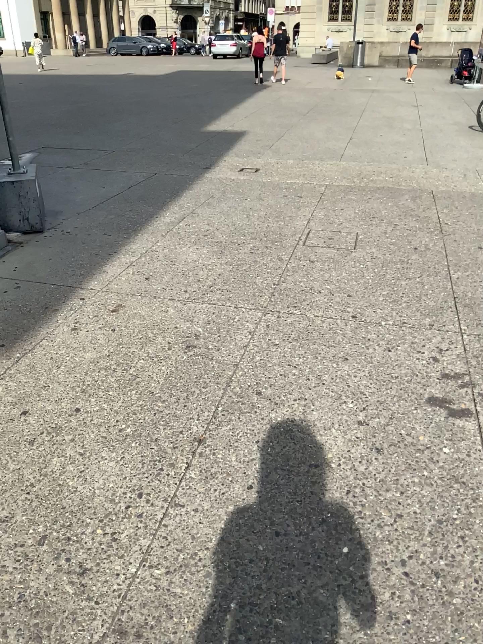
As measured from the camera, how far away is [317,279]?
3635 millimetres

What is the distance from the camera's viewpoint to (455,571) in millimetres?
1679

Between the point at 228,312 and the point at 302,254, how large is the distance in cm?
108

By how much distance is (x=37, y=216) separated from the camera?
444cm

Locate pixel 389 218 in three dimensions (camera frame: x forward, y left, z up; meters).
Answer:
(4.70, -1.31, 0.85)

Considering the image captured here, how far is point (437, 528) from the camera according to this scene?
5.95ft

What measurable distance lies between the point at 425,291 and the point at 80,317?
2166 mm

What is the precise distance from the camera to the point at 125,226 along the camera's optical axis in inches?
181

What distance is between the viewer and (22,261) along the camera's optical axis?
3965mm

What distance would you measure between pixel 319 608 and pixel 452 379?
139 cm

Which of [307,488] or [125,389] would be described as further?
[125,389]

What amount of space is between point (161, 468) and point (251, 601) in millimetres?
655

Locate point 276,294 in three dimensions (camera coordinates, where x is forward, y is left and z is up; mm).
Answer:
(3428, -233, 132)

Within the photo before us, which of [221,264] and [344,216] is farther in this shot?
[344,216]

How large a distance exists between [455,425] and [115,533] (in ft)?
4.75

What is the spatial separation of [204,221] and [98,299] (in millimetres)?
1600

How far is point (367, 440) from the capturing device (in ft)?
7.25

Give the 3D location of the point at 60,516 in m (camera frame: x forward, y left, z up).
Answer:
(1.87, 0.63, -0.70)

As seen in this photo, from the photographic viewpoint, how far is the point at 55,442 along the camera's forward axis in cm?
221

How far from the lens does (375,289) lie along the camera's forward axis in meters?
3.48

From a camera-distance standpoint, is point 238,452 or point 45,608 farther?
point 238,452

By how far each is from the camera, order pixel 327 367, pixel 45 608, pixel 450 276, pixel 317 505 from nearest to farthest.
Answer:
1. pixel 45 608
2. pixel 317 505
3. pixel 327 367
4. pixel 450 276

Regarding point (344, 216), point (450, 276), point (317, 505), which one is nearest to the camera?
point (317, 505)
